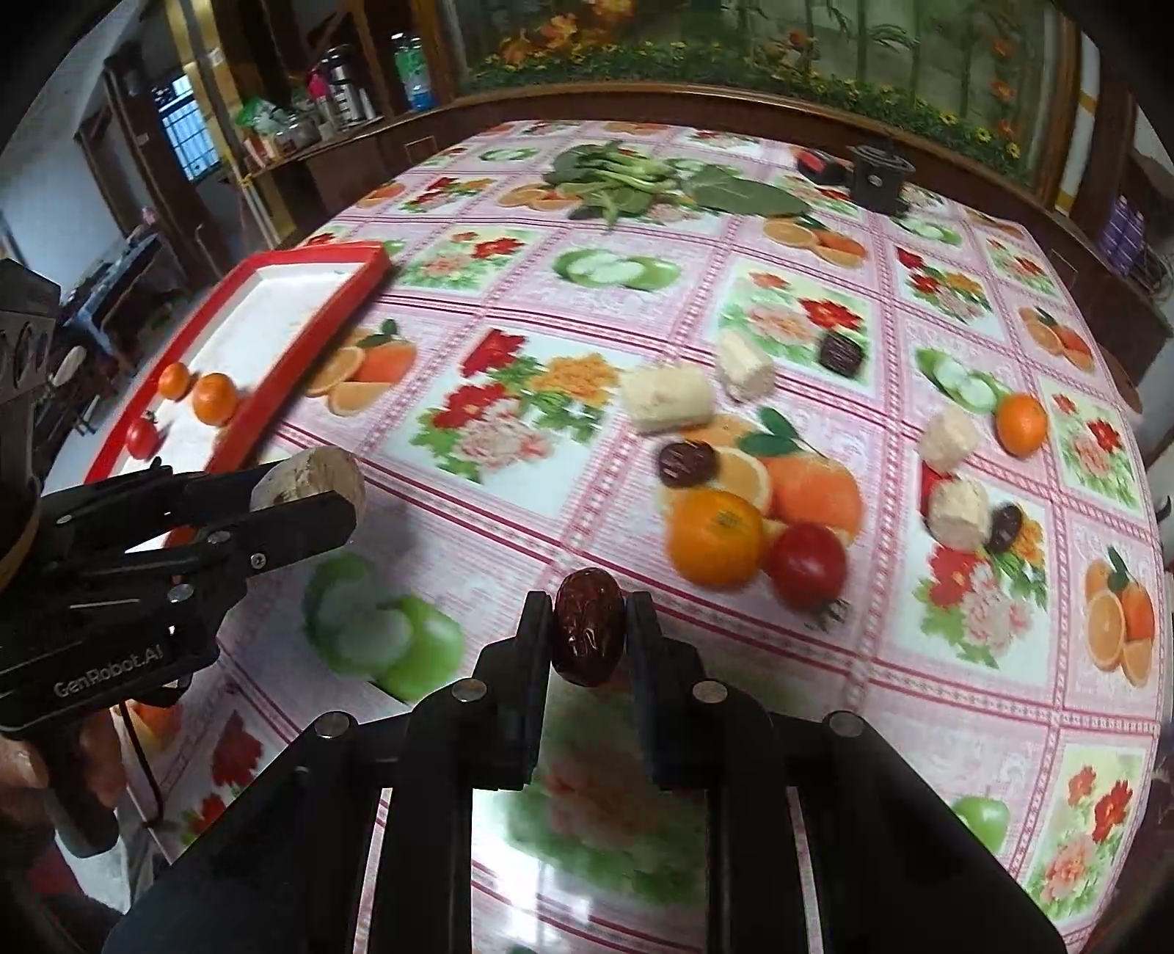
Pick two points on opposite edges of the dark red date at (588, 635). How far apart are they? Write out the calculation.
Physical size: about 3.2 cm
Edges: (586, 687), (592, 567)
Apparent size = sqrt((592 - 586)^2 + (687 - 567)^2) = 120 px
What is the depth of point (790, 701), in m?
0.13
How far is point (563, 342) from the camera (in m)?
0.23
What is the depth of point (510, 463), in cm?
19.7
